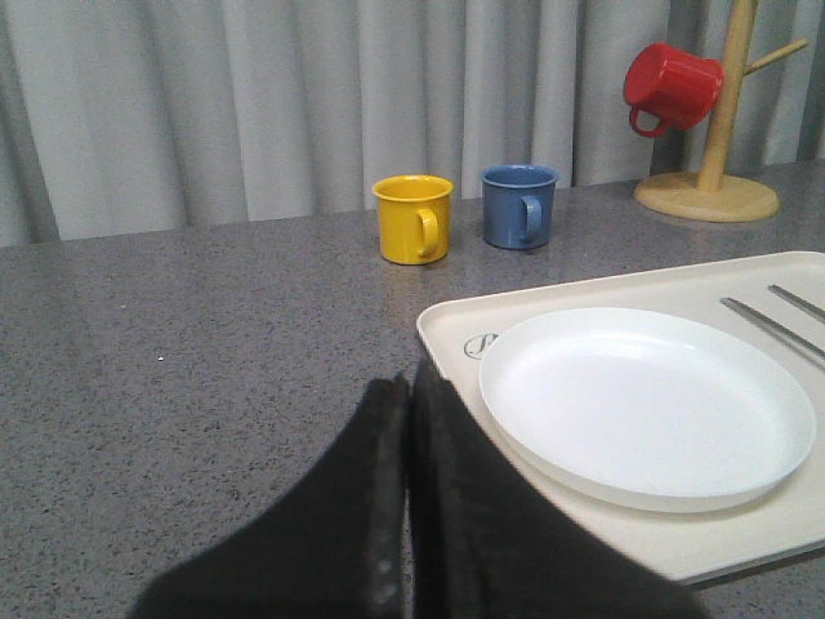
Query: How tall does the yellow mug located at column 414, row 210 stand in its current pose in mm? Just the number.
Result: 68
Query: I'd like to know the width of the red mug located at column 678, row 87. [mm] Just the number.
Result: 95
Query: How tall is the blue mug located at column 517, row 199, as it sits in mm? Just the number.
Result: 67
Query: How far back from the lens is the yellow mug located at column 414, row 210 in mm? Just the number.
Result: 581
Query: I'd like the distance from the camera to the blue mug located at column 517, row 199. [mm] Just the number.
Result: 608
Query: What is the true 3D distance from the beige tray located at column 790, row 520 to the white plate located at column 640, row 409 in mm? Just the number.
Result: 99
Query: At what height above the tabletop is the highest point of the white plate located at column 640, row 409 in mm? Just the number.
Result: 20
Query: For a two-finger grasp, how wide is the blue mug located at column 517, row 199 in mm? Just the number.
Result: 67
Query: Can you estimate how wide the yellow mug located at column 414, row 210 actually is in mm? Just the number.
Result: 67
